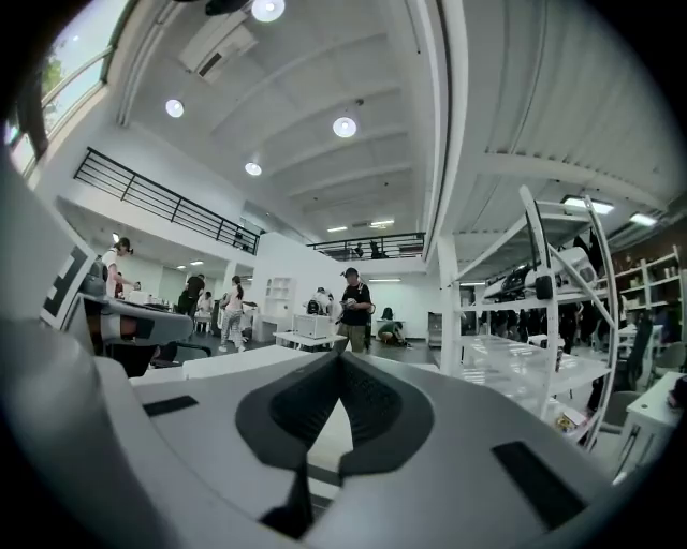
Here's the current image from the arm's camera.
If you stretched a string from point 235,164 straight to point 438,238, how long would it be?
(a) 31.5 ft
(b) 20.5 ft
(b)
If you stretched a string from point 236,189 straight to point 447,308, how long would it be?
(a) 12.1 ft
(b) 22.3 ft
(b)
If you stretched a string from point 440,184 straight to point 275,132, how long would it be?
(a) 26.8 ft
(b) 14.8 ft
(b)
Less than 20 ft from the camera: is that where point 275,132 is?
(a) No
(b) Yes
(b)
